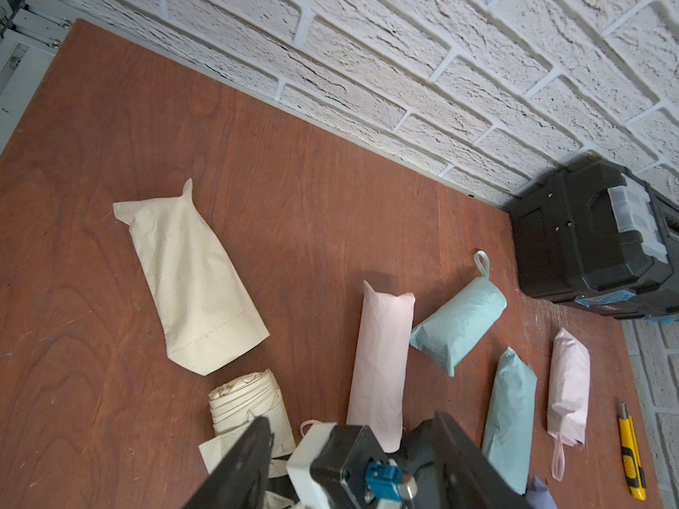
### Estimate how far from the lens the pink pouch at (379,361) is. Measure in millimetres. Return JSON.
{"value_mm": 321}

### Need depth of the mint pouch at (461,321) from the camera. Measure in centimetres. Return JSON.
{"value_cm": 37.5}

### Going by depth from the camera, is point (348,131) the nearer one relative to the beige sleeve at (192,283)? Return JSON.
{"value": false}

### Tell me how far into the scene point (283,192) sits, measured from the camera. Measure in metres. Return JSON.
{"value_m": 0.378}

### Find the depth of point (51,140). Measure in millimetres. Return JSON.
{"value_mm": 294}

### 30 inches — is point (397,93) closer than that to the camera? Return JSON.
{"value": true}

